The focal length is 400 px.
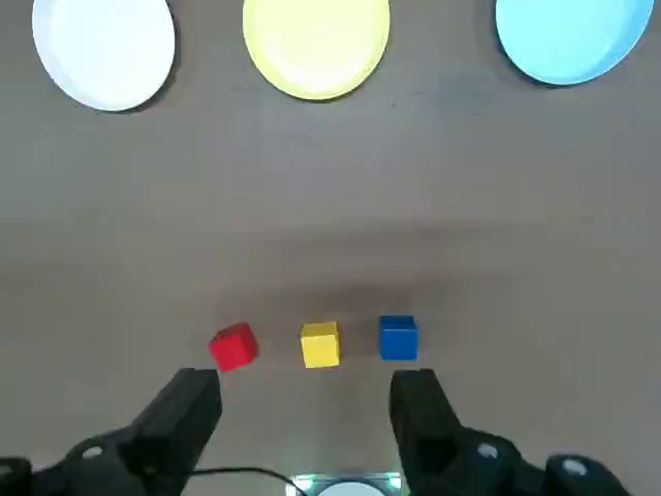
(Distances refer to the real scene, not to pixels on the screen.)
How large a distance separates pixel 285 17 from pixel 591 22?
1.260 ft

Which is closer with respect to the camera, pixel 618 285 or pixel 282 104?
pixel 282 104

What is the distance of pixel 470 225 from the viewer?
0.57 metres

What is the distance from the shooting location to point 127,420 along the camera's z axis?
2.192 feet

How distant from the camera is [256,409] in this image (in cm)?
65.1

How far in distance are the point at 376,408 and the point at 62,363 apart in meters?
0.52

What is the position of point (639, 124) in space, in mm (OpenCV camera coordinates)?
(406, -169, 525)

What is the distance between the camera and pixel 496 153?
21.30 inches

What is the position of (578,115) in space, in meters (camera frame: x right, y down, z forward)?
(0.325, -0.182, 0.525)

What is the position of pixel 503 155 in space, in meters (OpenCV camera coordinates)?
(0.231, -0.132, 0.541)

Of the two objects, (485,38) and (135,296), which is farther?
(135,296)

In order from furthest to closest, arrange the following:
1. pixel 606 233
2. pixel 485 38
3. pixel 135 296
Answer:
pixel 135 296, pixel 606 233, pixel 485 38

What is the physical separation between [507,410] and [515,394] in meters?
0.03

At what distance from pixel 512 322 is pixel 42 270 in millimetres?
720

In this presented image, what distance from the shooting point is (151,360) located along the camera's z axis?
636 mm

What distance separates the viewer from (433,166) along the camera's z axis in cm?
54.8

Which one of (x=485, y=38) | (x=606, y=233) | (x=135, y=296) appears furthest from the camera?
(x=135, y=296)

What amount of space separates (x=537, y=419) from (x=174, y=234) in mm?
637

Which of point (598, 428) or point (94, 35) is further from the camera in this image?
point (598, 428)

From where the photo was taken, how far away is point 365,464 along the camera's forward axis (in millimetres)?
670

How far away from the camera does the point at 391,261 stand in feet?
1.91

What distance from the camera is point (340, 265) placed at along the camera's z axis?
0.59 m

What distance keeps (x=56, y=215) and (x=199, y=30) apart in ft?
1.11
